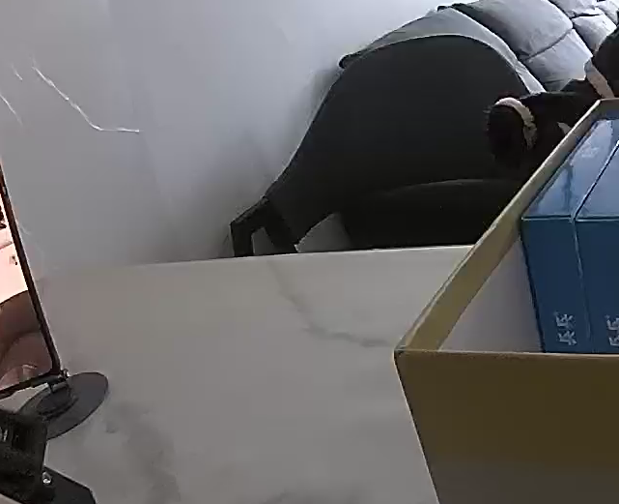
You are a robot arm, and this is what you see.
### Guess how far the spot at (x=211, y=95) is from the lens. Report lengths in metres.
1.160 meters

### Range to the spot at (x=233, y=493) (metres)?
0.358 meters

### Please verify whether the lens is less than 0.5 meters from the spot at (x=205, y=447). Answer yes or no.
yes

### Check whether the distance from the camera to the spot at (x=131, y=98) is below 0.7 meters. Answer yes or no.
no

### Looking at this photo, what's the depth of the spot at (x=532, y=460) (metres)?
0.197 meters

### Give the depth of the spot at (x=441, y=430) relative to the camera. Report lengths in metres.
0.211 meters

